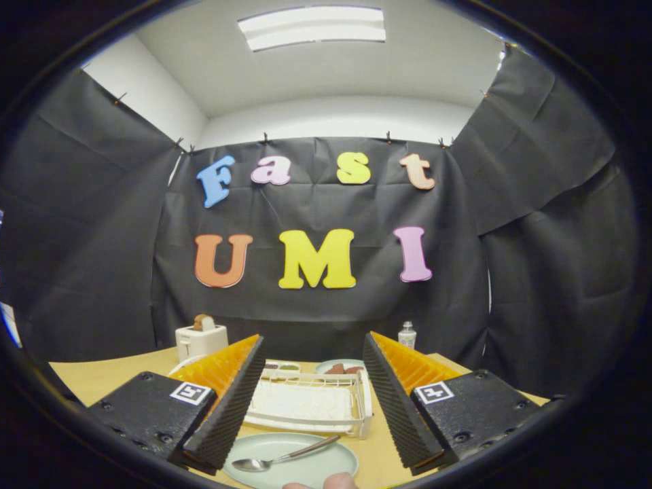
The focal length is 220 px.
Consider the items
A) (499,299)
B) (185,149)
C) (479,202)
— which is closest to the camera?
(499,299)

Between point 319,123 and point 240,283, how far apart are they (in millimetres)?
1448

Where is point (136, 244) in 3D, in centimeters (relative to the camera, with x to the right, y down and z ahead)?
(-91.9, -0.6, 76.0)

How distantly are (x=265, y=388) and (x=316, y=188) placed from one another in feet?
3.392

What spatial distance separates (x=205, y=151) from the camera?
1.129m

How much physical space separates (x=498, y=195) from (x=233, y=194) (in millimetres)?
1365

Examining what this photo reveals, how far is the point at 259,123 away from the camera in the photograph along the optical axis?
1551 mm

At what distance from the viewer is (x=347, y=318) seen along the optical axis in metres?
0.903

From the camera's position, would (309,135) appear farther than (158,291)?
Yes

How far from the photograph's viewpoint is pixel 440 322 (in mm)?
879

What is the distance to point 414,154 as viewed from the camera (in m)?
1.183

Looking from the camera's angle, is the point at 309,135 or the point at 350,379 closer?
the point at 350,379

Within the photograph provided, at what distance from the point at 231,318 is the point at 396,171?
124.3cm

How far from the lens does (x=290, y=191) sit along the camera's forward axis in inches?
43.30

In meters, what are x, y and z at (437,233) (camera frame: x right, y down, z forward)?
(0.567, -0.064, 1.015)

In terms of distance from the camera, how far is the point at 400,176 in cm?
114.3

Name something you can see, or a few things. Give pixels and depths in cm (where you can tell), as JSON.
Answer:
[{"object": "small white bottle", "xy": [407, 335], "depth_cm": 60.3}, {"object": "pale bowl", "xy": [323, 368], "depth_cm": 64.5}, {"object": "wooden table", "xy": [106, 380]}, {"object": "white toaster", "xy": [200, 339], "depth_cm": 52.1}, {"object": "white dish rack", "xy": [310, 404], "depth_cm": 37.5}, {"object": "pale green plate", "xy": [297, 462]}]

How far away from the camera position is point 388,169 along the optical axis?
116.9 centimetres
